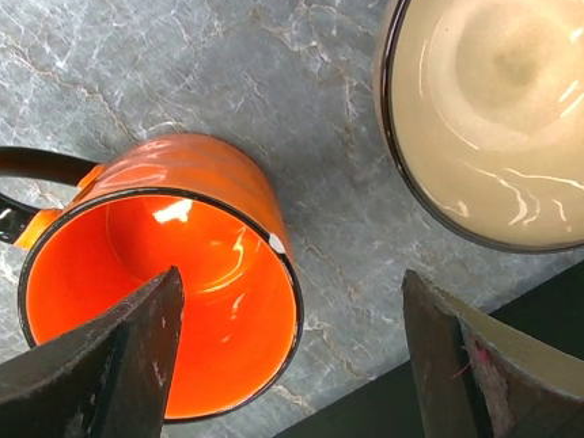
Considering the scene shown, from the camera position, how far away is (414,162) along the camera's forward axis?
0.185 m

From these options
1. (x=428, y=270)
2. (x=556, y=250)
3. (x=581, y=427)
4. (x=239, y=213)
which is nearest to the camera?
(x=581, y=427)

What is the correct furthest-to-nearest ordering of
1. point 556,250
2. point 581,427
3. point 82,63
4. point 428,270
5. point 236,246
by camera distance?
point 428,270 → point 236,246 → point 82,63 → point 556,250 → point 581,427

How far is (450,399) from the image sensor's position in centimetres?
10.4

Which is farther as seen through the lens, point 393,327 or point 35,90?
point 393,327

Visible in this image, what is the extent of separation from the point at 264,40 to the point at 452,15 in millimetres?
77

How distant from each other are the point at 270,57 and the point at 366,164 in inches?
2.56

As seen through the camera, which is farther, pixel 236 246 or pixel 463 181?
pixel 236 246

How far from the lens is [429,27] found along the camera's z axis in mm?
199

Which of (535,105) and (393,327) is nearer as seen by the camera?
(535,105)

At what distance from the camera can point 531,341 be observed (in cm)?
9.5

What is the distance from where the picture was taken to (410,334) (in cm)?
14.1

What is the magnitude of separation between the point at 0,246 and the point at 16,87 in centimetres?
7.5

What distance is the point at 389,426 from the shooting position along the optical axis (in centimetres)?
26.4

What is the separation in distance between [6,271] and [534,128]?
0.251m

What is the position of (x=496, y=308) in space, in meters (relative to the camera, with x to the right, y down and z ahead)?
(0.110, 0.048, 0.283)

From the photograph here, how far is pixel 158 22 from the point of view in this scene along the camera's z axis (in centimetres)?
21.5

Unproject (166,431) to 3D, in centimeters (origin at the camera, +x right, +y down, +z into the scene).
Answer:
(-7.0, 11.8, 29.7)

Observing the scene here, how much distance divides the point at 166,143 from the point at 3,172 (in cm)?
6.0

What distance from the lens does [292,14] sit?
218mm

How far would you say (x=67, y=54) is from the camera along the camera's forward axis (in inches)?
8.55

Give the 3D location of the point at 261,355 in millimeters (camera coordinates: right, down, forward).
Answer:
(-11, 50, 195)

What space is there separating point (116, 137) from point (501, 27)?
170mm
